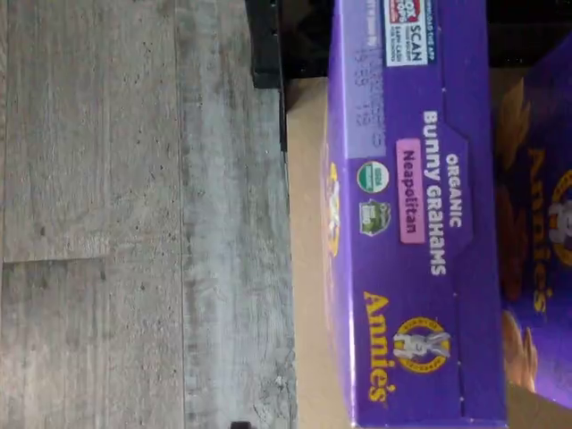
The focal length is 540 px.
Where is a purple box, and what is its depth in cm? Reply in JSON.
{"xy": [533, 130], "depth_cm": 22.3}
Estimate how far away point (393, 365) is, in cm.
15.7
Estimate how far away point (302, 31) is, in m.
0.325
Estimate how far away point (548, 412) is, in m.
0.348
